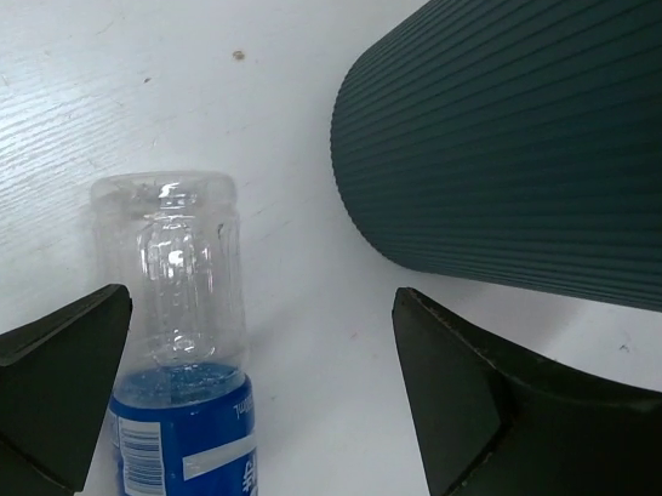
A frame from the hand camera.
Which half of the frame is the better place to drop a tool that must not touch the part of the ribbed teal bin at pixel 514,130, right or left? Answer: left
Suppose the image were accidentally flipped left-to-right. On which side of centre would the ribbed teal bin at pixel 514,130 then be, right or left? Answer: left
